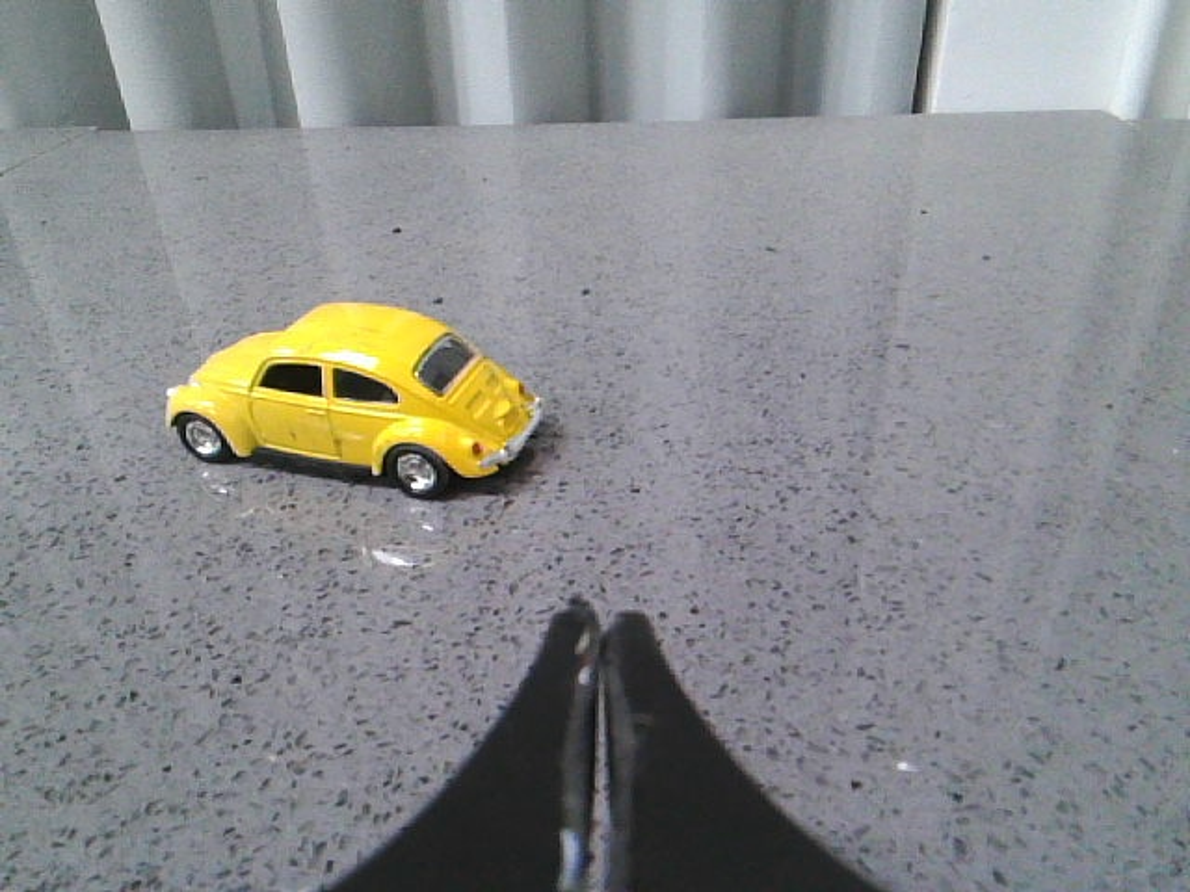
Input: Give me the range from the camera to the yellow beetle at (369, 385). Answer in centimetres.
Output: 24.6 centimetres
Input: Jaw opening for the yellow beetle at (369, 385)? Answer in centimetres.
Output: 4.6 centimetres
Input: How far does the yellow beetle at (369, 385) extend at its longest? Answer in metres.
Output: 0.101 metres
